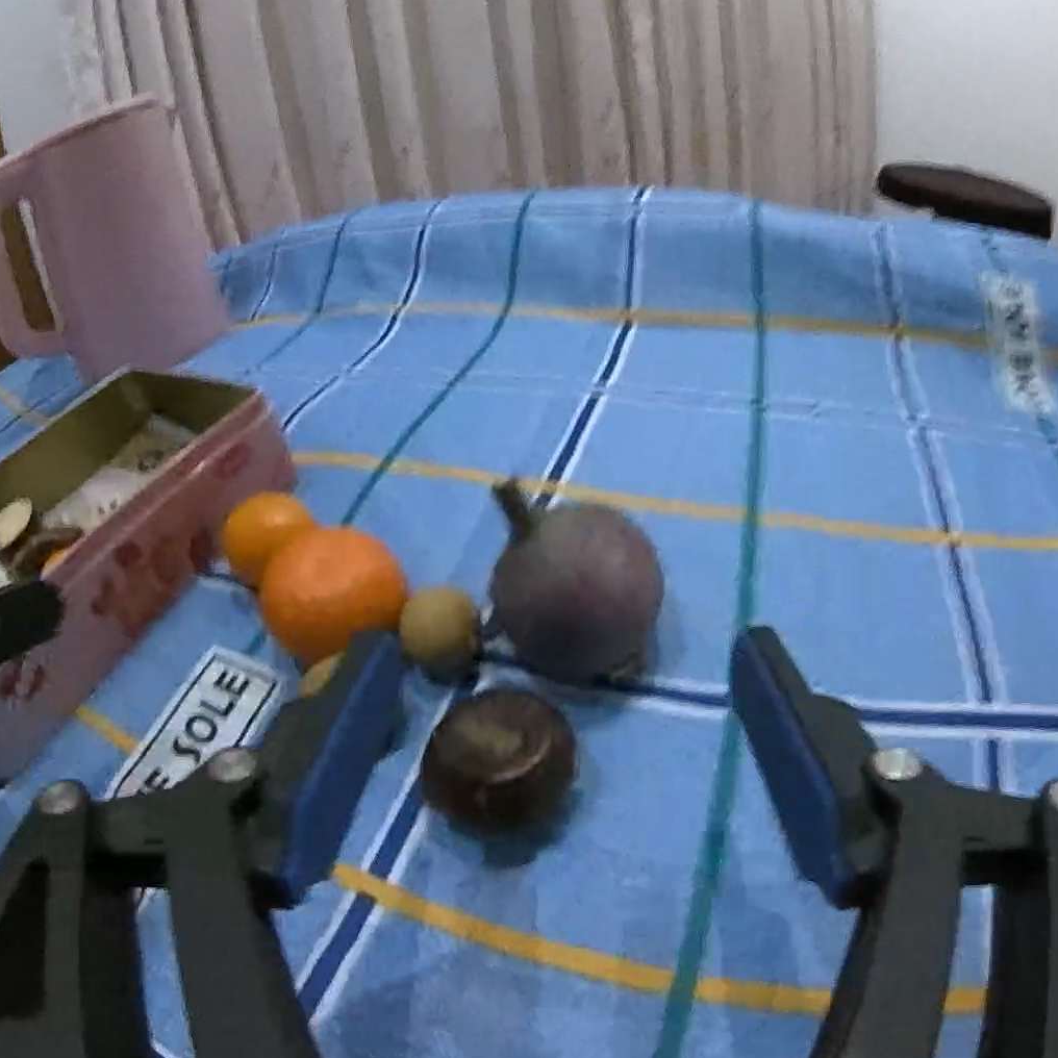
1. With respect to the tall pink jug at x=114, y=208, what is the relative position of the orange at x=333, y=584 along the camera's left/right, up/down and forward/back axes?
0.259 meters to the right, 0.227 meters down, 0.173 meters back.
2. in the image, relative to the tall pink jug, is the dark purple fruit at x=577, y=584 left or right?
Right.
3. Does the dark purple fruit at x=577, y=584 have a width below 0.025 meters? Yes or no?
No.
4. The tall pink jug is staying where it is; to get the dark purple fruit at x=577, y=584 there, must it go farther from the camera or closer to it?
Farther.
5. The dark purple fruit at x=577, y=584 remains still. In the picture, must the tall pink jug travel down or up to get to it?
Down.
